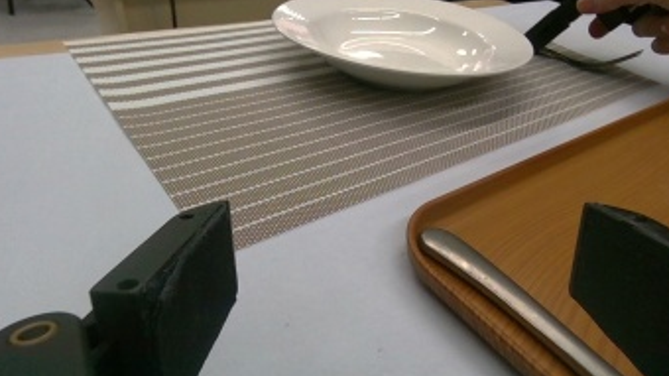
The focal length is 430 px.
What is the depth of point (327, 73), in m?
0.348
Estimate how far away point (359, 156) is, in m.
0.257
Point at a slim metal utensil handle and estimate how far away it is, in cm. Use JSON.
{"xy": [445, 247], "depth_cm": 18.7}
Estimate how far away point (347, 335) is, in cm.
16.0
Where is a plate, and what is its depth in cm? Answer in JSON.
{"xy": [408, 42], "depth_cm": 40.7}
